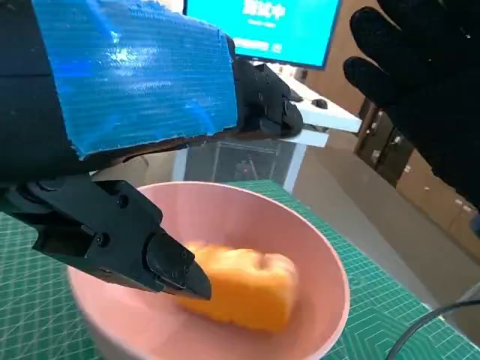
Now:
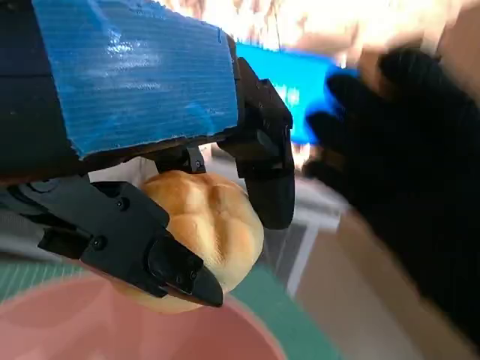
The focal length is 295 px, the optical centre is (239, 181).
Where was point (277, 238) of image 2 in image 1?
[265, 157]
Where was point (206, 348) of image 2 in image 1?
[244, 237]
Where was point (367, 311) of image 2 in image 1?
[346, 216]
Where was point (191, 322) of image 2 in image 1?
[229, 219]
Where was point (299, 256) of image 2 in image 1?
[288, 172]
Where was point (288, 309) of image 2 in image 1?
[295, 209]
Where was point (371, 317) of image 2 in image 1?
[350, 221]
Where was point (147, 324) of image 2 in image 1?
[191, 225]
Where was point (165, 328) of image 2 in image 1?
[207, 227]
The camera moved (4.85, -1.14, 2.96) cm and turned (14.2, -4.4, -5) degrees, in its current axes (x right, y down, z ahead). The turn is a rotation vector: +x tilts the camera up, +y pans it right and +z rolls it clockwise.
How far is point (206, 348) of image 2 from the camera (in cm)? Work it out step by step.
In image 1: (244, 237)
Lens distortion: small
Corrected for the turn = (244, 237) rotated by (-14.2, 4.4, 5) degrees = (259, 320)
Parallax in x = 259 − 206 = 53 px
Pixels from centre = 259 − 239 = 20 px
Depth = (focal length × move right − pixels from centre × move ahead) / parallax = (295 × 4.85 − 20 × 2.96) / 53 = (1430.75 − 59.2) / 53 = 1371.55 / 53 = 25.9 cm
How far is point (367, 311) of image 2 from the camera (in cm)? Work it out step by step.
In image 1: (346, 216)
Lens distortion: small
Corrected for the turn = (346, 216) rotated by (-14.2, 4.4, 5) degrees = (374, 308)
Parallax in x = 374 − 367 = 7 px, too small to triangulate
Depth ≈ 171.7 cm
